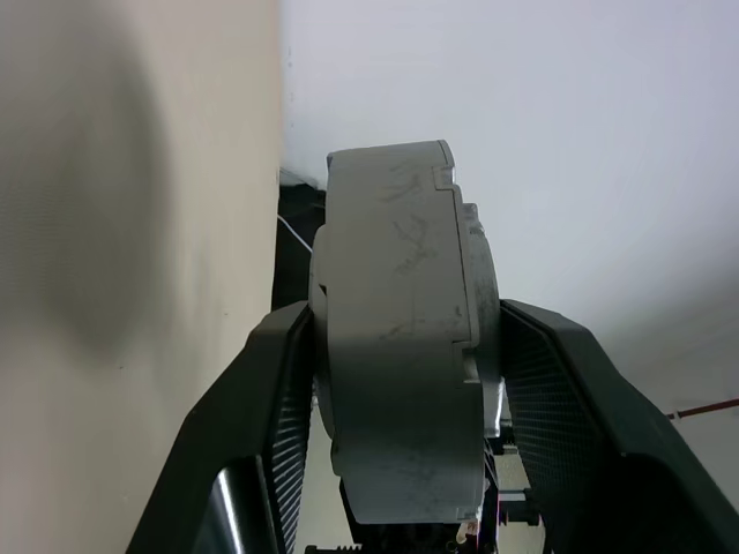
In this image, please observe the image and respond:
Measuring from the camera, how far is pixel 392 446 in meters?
0.09

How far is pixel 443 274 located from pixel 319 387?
3.4cm

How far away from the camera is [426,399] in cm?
8.4

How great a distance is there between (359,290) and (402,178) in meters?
0.03

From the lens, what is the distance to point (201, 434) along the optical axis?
0.207 ft

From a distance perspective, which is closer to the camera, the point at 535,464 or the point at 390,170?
the point at 535,464

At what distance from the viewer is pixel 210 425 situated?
2.51 inches

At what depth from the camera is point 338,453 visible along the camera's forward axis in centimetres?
9.1

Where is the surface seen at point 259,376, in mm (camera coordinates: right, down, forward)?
(-16, 15, 68)

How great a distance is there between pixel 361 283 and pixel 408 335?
1.5cm

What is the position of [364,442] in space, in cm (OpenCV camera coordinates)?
(-0.1, 3.2, 8.9)

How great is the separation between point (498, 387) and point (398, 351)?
0.081 feet

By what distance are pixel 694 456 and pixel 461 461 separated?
41 millimetres

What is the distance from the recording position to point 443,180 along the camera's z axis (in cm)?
10.5

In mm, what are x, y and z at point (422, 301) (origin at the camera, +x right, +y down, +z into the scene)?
(10, 4, 87)

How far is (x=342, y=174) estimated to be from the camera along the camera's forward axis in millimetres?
110

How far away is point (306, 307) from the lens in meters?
0.10

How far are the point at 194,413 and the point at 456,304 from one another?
0.05m

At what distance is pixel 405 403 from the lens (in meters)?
0.09
